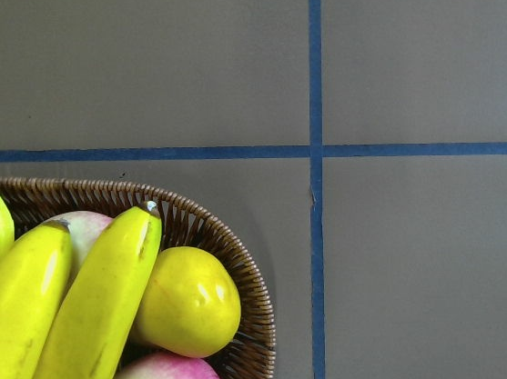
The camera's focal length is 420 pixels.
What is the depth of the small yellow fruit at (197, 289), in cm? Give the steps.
Actual size ≈ 6.8 cm
Edges: (176, 353), (209, 254)
Size in pixels = √((209 - 176)² + (353 - 254)²) = 104 px
Distance from the camera = focal length · actual size / size in pixels = 420 · 6.8 / 104 = 27.5 cm
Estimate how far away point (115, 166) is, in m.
0.346
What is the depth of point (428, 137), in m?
0.346
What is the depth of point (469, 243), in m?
0.345
